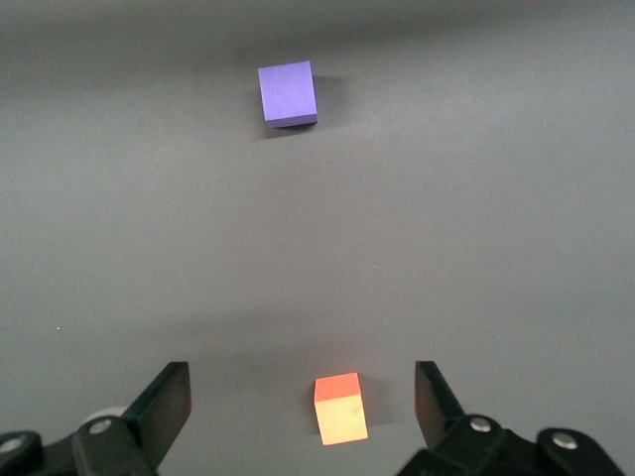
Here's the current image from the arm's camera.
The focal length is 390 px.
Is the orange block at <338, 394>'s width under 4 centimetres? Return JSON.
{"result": false}
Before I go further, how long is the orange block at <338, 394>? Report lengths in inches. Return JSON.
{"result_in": 3.3}
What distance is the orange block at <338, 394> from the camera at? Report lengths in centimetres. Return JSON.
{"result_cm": 50.8}
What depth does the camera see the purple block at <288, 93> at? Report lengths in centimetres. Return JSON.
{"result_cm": 44.7}
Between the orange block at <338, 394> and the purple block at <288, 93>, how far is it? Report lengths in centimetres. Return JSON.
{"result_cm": 38.5}
